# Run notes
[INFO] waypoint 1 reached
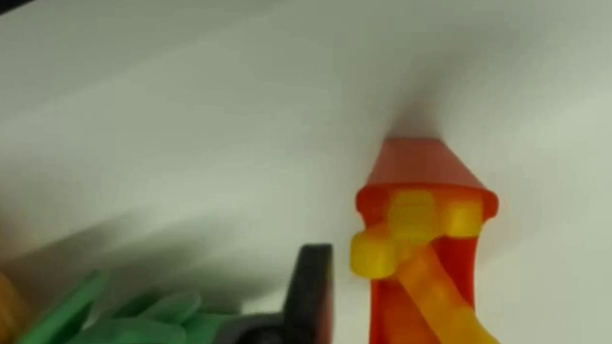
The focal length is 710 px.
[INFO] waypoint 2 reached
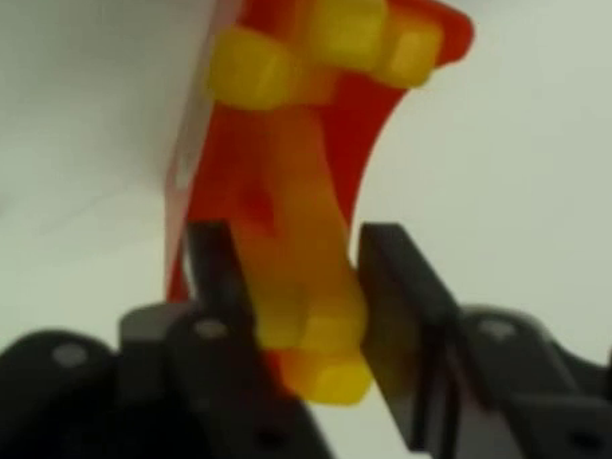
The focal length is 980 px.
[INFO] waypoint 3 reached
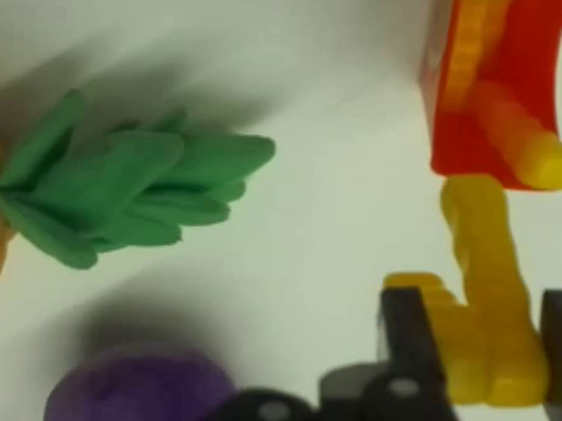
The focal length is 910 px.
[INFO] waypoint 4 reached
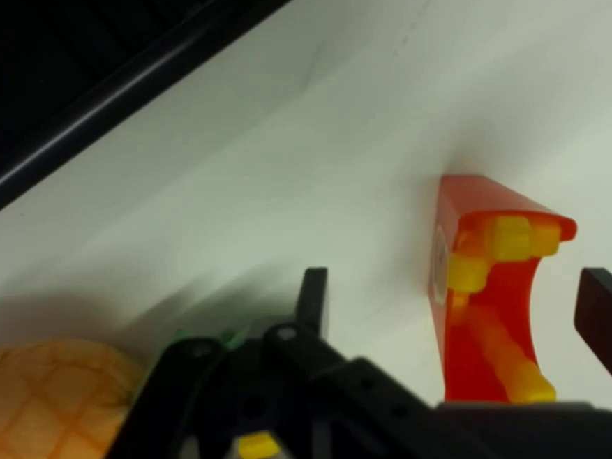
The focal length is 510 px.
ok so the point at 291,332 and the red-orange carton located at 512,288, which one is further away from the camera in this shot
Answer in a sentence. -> Of the point at 291,332 and the red-orange carton located at 512,288, the one with the larger depth is the red-orange carton located at 512,288.
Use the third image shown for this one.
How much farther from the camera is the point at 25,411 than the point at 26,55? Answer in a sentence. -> Relative to the camera, the point at 25,411 is deeper than the point at 26,55 by 0.053 m.
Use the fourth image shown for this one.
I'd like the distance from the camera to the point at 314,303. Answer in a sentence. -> The camera sees the point at 314,303 at a depth of 0.135 m.
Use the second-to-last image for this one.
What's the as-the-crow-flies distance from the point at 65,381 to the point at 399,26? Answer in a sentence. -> The distance separating the point at 65,381 and the point at 399,26 is roughly 0.161 m.
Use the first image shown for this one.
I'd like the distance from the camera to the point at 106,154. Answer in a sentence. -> The range from the camera to the point at 106,154 is 0.259 m.
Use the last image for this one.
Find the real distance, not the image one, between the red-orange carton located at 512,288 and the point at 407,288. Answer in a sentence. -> A string stretched from the red-orange carton located at 512,288 to the point at 407,288 would measure 0.055 m.
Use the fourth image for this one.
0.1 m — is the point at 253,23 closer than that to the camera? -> No
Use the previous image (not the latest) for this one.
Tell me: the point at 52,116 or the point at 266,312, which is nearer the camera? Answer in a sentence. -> Looking at the point at 52,116 and the point at 266,312, the camera sits closer to the point at 52,116.
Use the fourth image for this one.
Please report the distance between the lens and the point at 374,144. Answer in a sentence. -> The point at 374,144 sits 0.215 m from the camera.
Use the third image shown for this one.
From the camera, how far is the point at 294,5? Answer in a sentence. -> The distance from the camera to the point at 294,5 is 0.291 m.
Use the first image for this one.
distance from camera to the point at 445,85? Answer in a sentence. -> The camera sees the point at 445,85 at a depth of 0.240 m.
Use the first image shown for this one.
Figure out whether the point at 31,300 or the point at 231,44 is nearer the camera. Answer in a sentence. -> Of the point at 231,44 and the point at 31,300, nearest the camera position is the point at 231,44.
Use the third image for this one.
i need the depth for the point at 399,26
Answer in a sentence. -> Looking through the camera, the point at 399,26 is about 0.293 m away.
